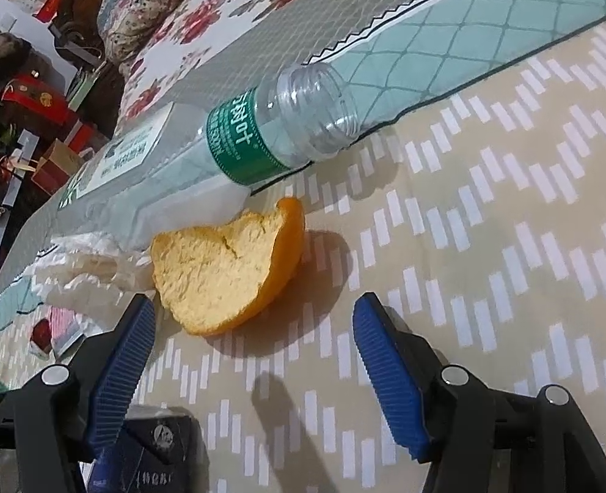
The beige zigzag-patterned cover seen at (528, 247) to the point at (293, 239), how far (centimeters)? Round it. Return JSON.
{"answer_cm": 8}

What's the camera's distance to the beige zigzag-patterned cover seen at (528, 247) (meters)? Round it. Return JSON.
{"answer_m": 0.11}

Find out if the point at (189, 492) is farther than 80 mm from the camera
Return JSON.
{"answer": true}

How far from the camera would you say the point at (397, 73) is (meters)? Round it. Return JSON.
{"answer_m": 0.17}

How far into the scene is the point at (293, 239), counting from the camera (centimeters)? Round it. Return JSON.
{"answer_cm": 14}

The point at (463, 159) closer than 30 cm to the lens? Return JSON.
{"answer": true}

